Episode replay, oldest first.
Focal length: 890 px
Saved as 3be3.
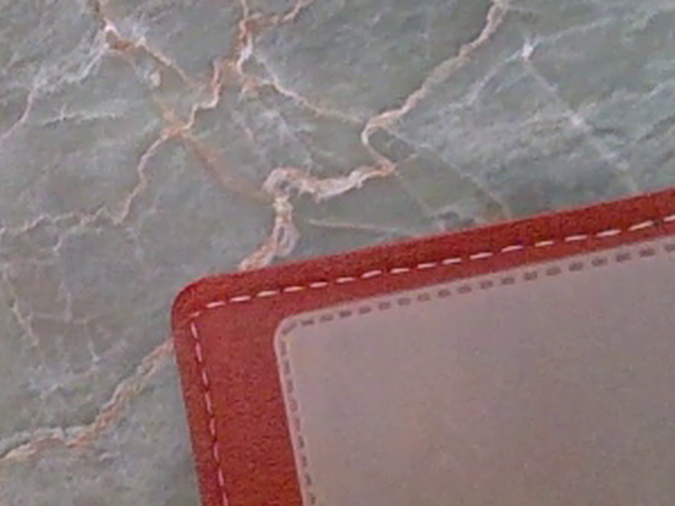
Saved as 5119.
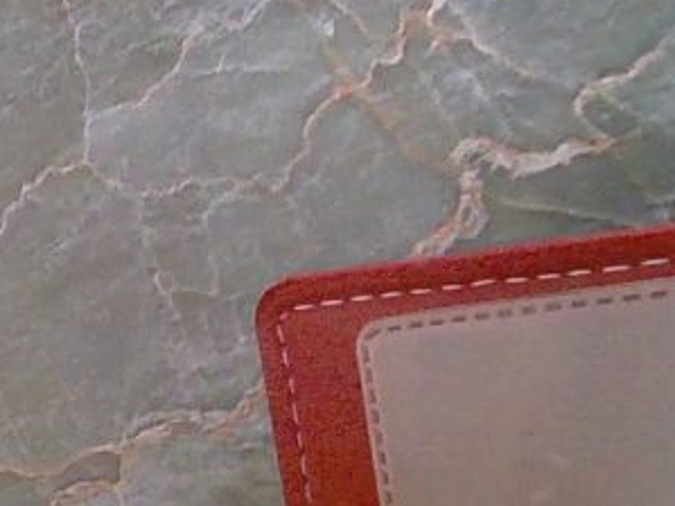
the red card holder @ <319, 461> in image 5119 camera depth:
0.096 m.
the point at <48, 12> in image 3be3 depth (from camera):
0.110 m.
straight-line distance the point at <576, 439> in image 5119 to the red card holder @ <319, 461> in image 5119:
0.026 m.
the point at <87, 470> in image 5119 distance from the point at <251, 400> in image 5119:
0.025 m.
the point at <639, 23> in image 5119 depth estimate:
0.087 m.
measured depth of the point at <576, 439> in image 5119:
0.089 m.
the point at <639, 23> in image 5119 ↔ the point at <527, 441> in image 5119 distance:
0.040 m.
